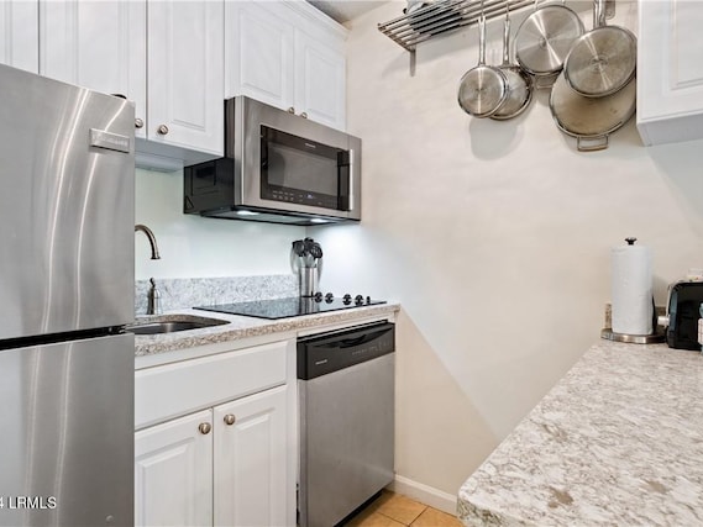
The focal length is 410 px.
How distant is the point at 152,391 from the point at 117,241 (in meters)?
0.44

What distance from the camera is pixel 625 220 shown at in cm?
156

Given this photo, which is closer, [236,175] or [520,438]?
[520,438]

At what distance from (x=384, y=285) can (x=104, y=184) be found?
1464 mm

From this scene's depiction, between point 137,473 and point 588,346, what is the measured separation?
1.65m

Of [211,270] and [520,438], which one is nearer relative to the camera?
[520,438]

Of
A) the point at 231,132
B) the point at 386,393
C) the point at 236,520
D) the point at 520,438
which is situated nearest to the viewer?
the point at 520,438

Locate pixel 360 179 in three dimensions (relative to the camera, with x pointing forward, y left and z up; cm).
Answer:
(230, -5, 47)

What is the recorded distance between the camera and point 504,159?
6.03ft

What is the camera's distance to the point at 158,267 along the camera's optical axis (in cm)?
184

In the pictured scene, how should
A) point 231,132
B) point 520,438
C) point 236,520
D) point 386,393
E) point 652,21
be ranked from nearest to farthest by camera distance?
point 520,438
point 652,21
point 236,520
point 231,132
point 386,393

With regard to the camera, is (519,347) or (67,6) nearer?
(67,6)

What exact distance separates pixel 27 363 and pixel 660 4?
6.21 ft

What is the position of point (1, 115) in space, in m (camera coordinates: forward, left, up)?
(0.87, 0.75, 0.32)

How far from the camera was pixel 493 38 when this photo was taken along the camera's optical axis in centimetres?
184

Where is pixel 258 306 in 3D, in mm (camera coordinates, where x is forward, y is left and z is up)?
(1973, 447, -209)

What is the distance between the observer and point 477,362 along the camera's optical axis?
1.91 meters

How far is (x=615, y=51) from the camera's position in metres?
1.41

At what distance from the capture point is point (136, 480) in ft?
3.77

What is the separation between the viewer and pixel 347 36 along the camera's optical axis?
2.34 m

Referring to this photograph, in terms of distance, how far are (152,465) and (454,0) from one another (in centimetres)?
211

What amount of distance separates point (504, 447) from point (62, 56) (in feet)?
5.04

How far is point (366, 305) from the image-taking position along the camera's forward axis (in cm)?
200
